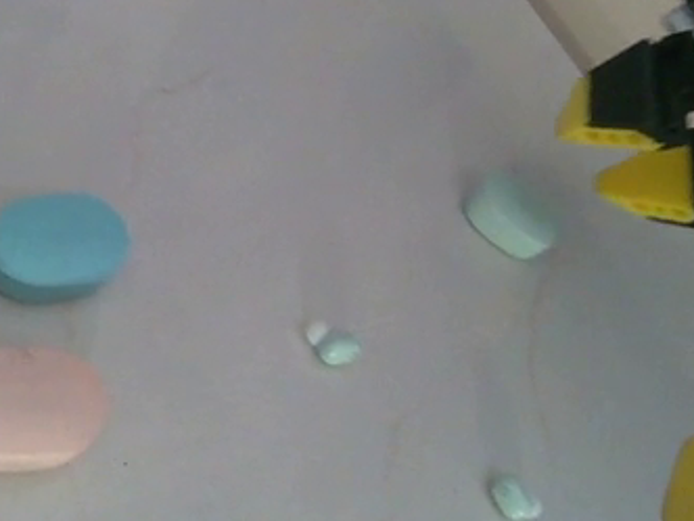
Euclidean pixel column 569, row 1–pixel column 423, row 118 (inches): 13.8
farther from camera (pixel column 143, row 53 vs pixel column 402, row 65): pixel column 402, row 65
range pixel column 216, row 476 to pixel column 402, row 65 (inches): 13.7
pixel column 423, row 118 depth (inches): 22.3
